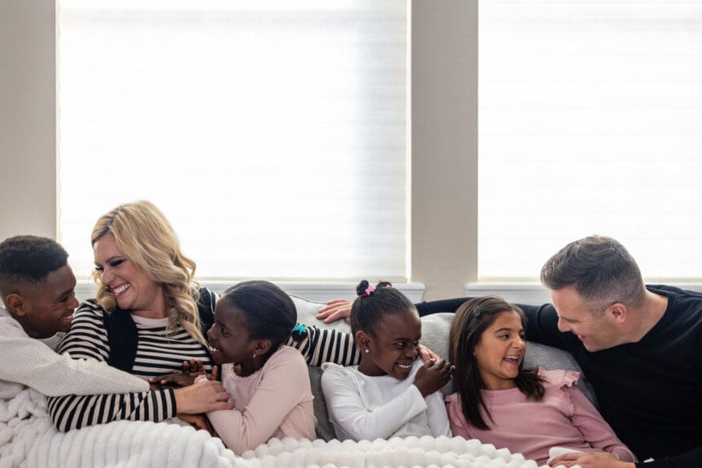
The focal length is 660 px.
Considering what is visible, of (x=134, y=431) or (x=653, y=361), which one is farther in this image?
(x=653, y=361)

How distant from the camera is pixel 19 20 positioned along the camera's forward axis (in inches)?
106

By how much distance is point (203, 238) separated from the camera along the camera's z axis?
9.18ft

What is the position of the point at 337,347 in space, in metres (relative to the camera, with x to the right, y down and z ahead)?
(-0.04, 0.34, 1.95)

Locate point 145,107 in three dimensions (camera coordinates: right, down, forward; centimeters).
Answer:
(-88, -54, 280)

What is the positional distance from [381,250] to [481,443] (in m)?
1.19

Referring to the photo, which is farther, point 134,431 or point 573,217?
point 573,217

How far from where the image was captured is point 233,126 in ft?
9.26

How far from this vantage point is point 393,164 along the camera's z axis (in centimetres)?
284

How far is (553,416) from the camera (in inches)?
71.7

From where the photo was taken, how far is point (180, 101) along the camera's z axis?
2812 mm

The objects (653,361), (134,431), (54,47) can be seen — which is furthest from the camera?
(54,47)

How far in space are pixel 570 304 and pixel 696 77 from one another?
1.73 m

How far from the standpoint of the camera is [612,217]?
9.47 ft

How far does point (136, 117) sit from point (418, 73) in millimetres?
1213

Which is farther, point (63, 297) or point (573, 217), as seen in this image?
point (573, 217)

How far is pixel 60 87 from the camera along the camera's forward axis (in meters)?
2.76

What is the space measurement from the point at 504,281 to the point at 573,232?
367 mm

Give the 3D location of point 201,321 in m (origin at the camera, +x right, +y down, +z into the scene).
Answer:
(-0.46, 0.27, 2.00)

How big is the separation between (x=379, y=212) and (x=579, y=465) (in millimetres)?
1504

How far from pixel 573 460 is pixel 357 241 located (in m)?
1.44

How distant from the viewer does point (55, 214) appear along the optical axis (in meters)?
2.69

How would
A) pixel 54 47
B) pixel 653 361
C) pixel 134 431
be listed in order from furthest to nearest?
pixel 54 47 > pixel 653 361 > pixel 134 431
